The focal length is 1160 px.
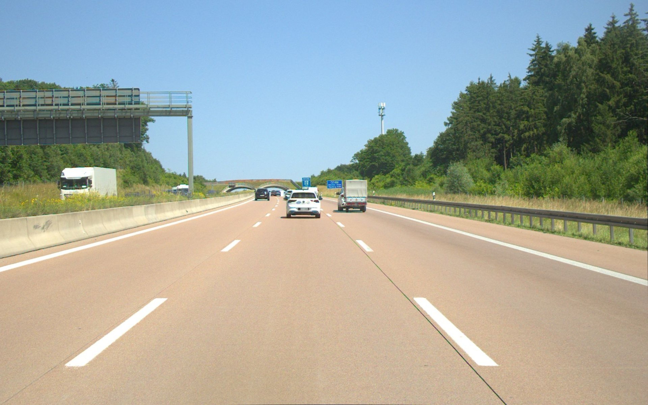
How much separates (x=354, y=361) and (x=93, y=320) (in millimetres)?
4208

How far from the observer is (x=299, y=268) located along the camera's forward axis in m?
21.5

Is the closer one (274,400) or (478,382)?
(274,400)

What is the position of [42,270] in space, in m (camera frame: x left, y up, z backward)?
(5.11, -1.30, -21.11)

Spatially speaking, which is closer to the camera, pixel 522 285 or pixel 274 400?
pixel 274 400

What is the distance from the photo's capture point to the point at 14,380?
361 inches

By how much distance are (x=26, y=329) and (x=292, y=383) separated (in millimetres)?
4462

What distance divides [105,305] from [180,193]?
50.0m

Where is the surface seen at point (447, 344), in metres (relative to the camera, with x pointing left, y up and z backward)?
(-1.23, -1.42, -11.26)

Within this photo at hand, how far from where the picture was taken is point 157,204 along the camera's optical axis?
49.6 m

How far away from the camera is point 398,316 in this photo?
540 inches

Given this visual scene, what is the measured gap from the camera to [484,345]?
441 inches

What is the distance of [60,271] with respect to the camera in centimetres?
2068

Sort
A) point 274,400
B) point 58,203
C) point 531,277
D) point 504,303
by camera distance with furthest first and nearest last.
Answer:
point 58,203 > point 531,277 > point 504,303 > point 274,400

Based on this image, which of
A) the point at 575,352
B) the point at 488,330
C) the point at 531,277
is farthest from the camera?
the point at 531,277

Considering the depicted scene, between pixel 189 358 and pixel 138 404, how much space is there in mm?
2160

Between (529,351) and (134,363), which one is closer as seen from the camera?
(134,363)

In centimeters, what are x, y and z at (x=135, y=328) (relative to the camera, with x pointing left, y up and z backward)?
(202, -140, -1251)

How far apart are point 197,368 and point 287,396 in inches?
61.7

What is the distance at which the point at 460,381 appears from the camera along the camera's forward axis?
9.27 metres

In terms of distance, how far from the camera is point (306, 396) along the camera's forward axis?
27.7ft

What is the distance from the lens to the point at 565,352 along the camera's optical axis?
10742 millimetres

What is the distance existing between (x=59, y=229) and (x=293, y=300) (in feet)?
52.6
